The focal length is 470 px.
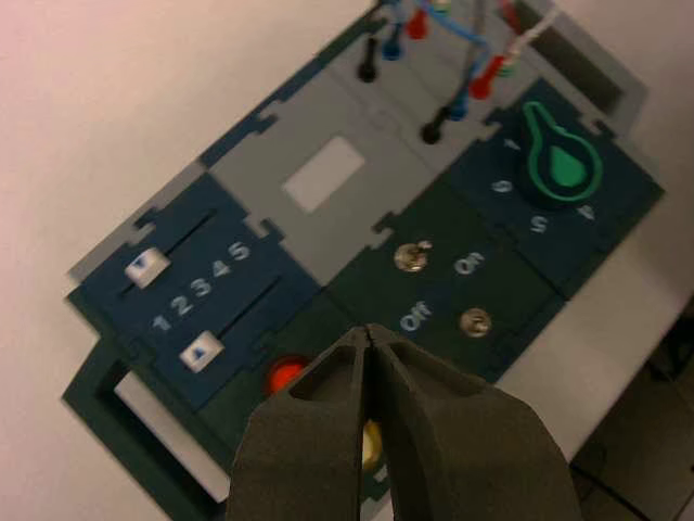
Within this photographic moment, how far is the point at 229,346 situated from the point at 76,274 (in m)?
0.098

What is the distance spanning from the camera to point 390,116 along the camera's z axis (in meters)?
0.296

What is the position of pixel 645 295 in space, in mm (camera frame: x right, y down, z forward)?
(241, 29, 381)

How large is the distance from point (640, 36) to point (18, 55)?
529 mm

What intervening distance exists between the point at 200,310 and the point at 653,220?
1.198ft

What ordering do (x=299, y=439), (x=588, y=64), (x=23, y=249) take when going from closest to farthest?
(x=299, y=439)
(x=588, y=64)
(x=23, y=249)

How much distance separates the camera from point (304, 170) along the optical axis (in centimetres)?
28.7

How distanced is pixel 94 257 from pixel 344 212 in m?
0.148

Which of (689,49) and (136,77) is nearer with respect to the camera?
(136,77)

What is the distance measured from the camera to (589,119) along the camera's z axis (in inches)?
12.04

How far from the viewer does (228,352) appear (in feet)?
0.870

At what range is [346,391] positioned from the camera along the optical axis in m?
0.093

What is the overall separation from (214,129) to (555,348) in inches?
12.66

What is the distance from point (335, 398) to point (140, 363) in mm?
208

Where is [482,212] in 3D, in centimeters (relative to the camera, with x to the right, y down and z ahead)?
(8.3, -3.0, 29.0)

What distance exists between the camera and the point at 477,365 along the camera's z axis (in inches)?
10.82

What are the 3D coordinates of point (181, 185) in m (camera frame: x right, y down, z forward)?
(-0.099, -0.045, 0.279)

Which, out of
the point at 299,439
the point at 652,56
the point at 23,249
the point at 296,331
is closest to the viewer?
the point at 299,439

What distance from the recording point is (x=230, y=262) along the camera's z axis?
274mm

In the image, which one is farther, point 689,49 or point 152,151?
point 689,49

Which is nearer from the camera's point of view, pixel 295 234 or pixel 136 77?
pixel 295 234

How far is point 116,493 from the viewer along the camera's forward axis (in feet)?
1.076

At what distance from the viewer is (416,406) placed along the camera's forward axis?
0.086 meters
